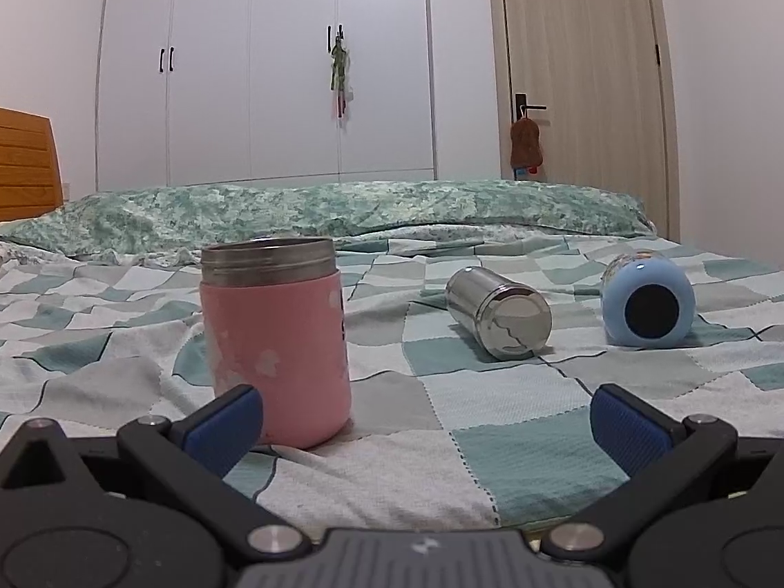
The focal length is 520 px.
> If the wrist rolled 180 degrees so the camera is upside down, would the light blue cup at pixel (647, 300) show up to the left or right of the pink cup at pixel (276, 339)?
Left.
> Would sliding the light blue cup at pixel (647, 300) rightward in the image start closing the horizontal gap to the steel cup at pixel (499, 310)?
No.
